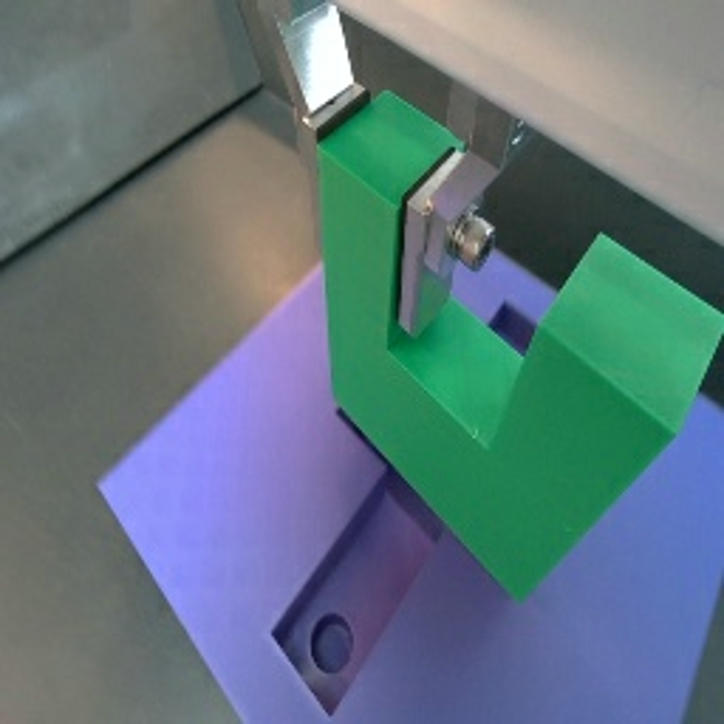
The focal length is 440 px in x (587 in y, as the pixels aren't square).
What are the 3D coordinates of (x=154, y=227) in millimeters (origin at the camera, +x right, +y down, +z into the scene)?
(-168, -84, 368)

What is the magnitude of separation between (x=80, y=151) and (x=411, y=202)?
1.234ft

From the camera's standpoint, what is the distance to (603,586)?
0.605 feet

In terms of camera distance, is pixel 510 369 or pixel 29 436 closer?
pixel 510 369

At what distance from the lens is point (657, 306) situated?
0.323 ft

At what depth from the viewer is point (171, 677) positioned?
8.57 inches

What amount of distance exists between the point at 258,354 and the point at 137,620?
12.2 centimetres

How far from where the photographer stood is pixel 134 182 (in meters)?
0.396

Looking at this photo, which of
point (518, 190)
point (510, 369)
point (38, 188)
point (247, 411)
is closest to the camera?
point (510, 369)

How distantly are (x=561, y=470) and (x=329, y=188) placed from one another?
8.8 centimetres

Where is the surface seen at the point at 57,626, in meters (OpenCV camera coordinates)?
(-0.155, 0.104, 0.228)

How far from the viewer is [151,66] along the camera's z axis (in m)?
0.407

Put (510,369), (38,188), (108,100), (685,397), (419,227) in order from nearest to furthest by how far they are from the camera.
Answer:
1. (685,397)
2. (419,227)
3. (510,369)
4. (38,188)
5. (108,100)

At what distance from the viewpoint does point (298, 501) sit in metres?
0.203

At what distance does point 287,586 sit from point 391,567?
52mm

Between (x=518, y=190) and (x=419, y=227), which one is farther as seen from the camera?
(x=518, y=190)

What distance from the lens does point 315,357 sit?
0.789 ft

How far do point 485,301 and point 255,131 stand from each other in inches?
11.17

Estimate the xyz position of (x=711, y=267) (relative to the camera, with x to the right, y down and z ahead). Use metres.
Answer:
(0.214, -0.042, 0.262)

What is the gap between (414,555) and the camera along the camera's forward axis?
21.2 cm

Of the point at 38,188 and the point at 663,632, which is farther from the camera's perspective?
the point at 38,188

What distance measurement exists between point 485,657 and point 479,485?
0.061m

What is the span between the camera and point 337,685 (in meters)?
0.185
